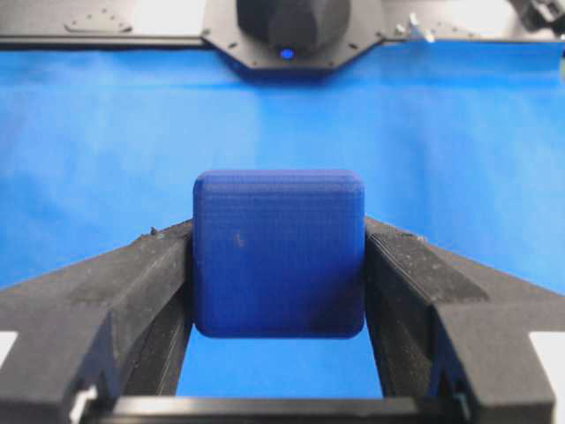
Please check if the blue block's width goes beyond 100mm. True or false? False
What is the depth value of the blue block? Roughly 138mm
